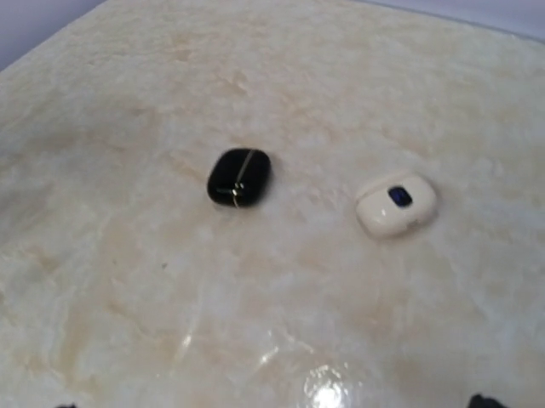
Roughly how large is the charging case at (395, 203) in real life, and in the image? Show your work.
Actual span ~ 5.4 cm
Edges: (359, 220), (431, 187)
Span in the image = sqrt((431 - 359)**2 + (220 - 187)**2) = 79 px
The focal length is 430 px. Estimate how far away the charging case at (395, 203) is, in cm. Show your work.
Depth = focal length * actual span / span in the image = 430 * 5.4 / 79 = 29.4 cm
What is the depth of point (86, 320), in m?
0.30
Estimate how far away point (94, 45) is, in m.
0.60
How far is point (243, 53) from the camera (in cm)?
48.5
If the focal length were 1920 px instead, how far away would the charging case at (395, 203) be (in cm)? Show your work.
Depth = focal length * actual span / span in the image = 1920 * 5.4 / 79 = 131.2 cm
